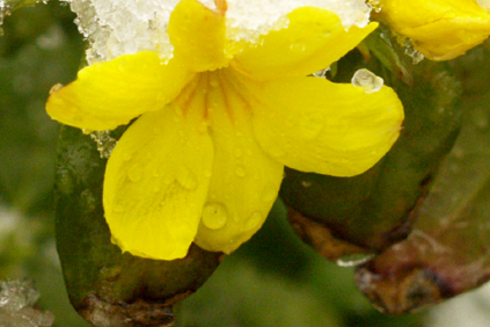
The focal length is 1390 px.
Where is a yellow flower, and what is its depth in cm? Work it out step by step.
Position in the image: (224, 125)
Edges: (109, 160), (390, 91)
Span in pixels = sqrt((390 - 109)**2 + (160 - 91)**2) = 289 px
Physical span ~ 2.1 cm
Distance = focal length * physical span / span in pixels = 1390 * 2.1 / 289 = 10.1 cm
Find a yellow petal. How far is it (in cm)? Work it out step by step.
Position in the image: (234, 171)
Edges: (227, 71), (236, 245)
Span in pixels = sqrt((236 - 227)**2 + (245 - 71)**2) = 174 px
Physical span ~ 1.3 cm
Distance = focal length * physical span / span in pixels = 1390 * 1.3 / 174 = 10.4 cm
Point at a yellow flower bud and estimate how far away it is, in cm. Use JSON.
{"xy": [434, 14], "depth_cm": 10.2}
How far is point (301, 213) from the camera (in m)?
0.11
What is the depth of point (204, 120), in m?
0.10
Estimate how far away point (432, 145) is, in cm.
11.2
